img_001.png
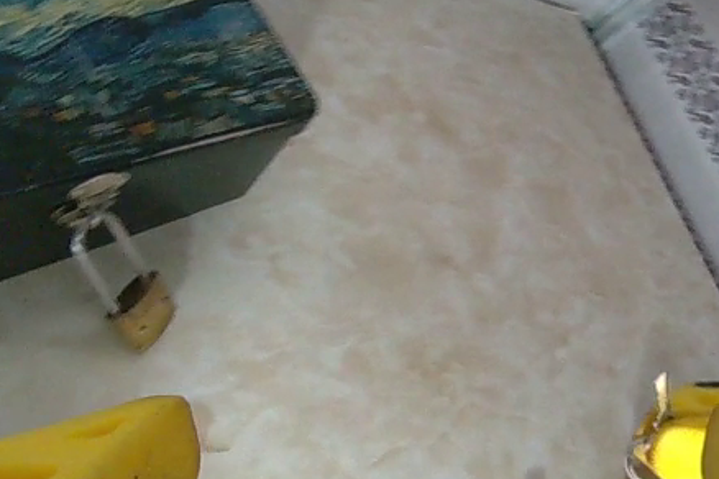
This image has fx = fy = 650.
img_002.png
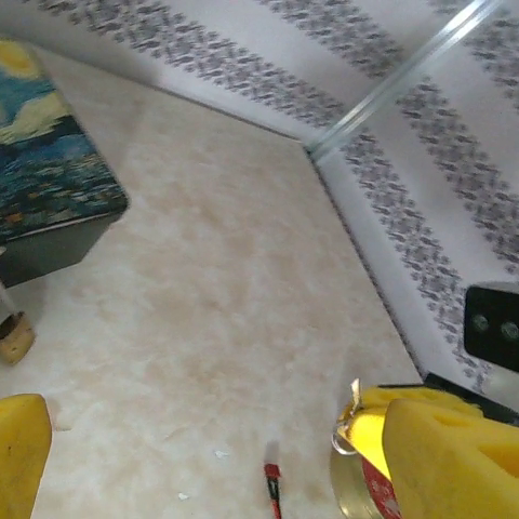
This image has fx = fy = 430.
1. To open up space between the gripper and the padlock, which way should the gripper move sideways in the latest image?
right
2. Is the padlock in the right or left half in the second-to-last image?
left
